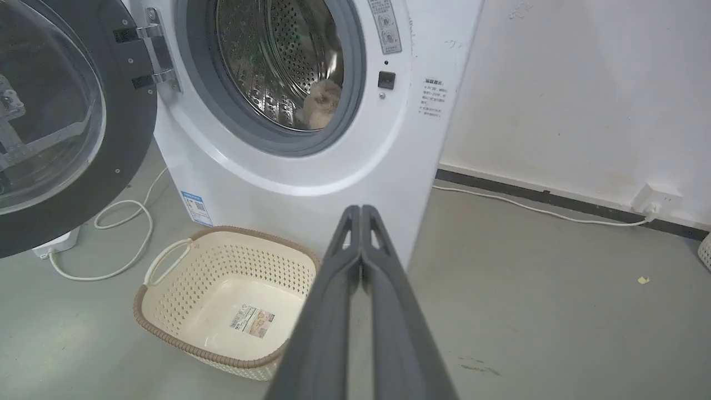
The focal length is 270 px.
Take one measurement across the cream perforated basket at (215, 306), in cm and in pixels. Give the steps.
Actual size ≈ 25.6 cm
Edge pixels: (195, 357), (248, 230)
Size in pixels = √((248 - 195)² + (357 - 230)²) = 138 px
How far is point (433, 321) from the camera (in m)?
0.618
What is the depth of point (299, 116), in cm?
76.7
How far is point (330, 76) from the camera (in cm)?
78.8
